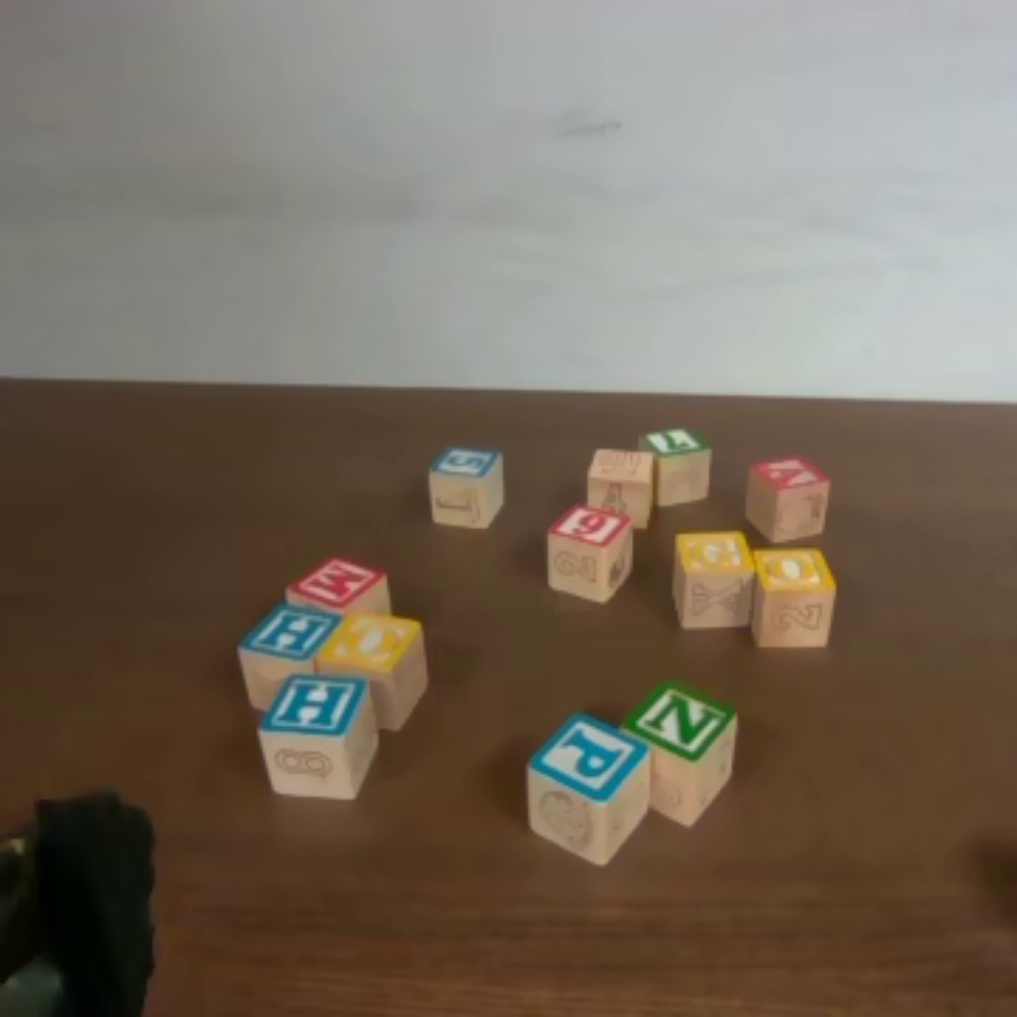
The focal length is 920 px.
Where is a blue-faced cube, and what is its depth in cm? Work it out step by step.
Position in the image: (589, 766)
Edge pixels: (559, 845), (617, 729)
Size in pixels = sqrt((617 - 559)^2 + (845 - 729)^2) = 130 px
True size ≈ 4.1 cm
Distance from the camera = focal length * true size / size in pixels = 920 * 4.1 / 130 = 29.0 cm
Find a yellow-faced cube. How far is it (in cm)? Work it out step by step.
Position in the image: (716, 566)
Edge pixels: (713, 535), (713, 625)
Size in pixels = 625 - 535 = 90 px
True size ≈ 3.9 cm
Distance from the camera = focal length * true size / size in pixels = 920 * 3.9 / 90 = 39.9 cm
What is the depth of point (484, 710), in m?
0.356
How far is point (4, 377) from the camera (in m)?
0.645
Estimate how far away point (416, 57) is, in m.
0.529
